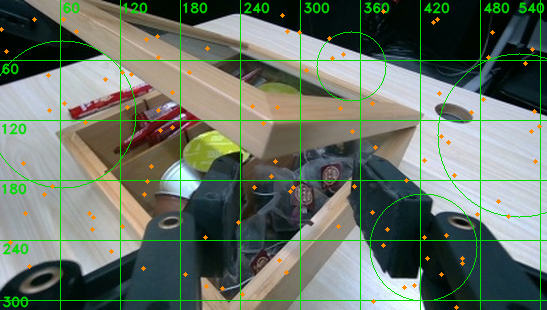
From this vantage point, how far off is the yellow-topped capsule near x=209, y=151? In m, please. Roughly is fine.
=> 0.22
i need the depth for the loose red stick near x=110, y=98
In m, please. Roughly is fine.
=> 0.40
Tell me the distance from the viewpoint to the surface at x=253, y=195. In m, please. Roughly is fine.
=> 0.24
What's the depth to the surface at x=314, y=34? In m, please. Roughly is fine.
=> 1.77
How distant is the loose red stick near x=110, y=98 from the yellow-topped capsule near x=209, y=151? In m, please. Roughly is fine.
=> 0.27
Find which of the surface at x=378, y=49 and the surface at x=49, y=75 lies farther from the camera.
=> surface at x=378, y=49
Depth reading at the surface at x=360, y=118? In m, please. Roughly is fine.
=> 0.13
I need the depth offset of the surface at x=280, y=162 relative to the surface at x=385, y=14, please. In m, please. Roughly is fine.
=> -1.63
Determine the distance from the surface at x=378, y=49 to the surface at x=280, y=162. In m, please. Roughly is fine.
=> 2.08
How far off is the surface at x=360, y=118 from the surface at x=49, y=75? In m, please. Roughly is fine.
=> 0.54
